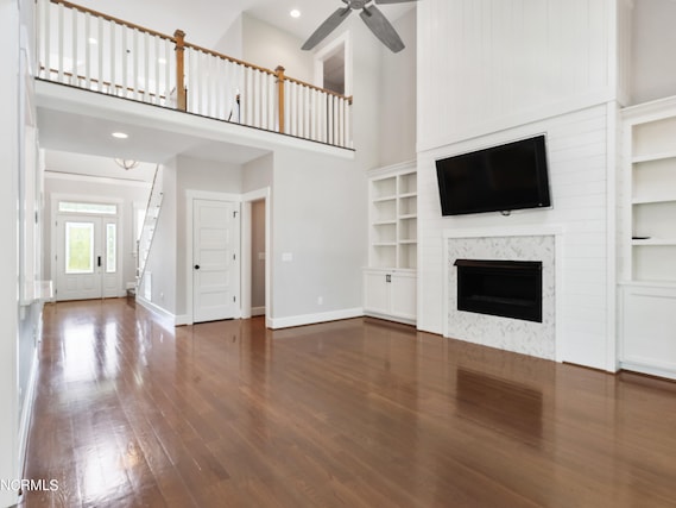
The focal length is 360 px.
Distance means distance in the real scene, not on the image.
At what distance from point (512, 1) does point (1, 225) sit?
5372 millimetres

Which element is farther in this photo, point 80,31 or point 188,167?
point 80,31

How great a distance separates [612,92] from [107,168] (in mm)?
10335

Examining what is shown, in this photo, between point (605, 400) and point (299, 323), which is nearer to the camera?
point (605, 400)

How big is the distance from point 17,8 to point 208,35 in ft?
21.3

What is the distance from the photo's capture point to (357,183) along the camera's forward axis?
21.3 feet

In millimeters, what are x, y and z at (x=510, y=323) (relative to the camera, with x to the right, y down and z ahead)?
(2104, 842, 4405)

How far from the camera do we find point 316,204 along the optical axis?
5984 mm

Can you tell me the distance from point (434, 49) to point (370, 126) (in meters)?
1.88

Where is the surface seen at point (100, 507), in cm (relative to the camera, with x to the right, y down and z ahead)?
(-114, 121, 170)

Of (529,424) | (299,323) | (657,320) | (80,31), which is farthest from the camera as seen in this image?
(80,31)

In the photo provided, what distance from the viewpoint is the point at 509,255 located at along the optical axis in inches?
174

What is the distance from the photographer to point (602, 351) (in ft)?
12.0

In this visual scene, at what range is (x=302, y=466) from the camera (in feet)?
6.64

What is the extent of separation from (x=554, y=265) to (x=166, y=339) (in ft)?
16.3

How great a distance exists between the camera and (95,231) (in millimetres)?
9011

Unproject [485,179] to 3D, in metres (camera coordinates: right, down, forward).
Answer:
(1.83, -0.93, 4.48)

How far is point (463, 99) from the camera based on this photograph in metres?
4.84

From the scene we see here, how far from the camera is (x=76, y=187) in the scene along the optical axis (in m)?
8.73

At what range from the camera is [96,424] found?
253cm

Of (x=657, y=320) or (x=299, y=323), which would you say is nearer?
(x=657, y=320)

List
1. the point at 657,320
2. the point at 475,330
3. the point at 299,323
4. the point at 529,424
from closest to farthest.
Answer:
the point at 529,424, the point at 657,320, the point at 475,330, the point at 299,323

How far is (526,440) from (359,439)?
1075 mm
